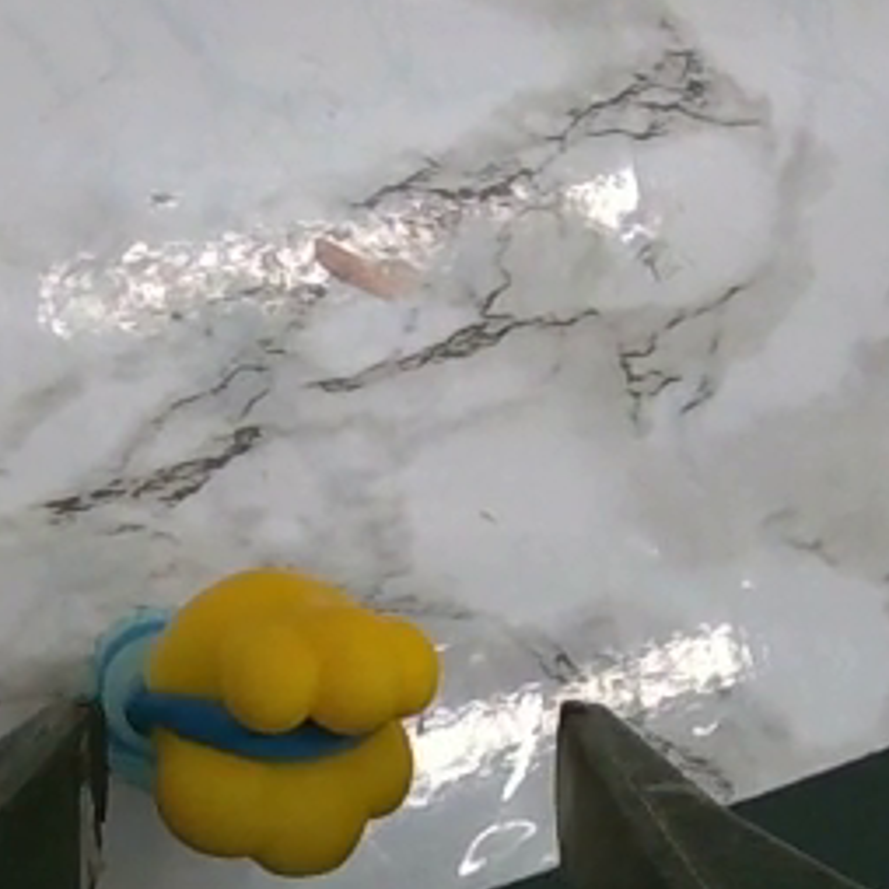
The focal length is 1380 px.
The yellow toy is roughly 3.0 centimetres across.
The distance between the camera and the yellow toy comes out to 13.2 centimetres.
